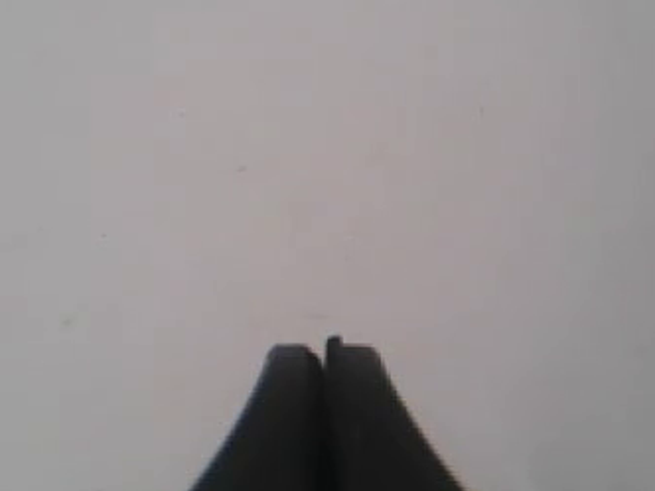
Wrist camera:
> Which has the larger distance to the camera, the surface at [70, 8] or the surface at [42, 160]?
the surface at [70, 8]
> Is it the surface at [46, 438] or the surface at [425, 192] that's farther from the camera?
the surface at [425, 192]
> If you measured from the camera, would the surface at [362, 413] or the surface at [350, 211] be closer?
the surface at [362, 413]
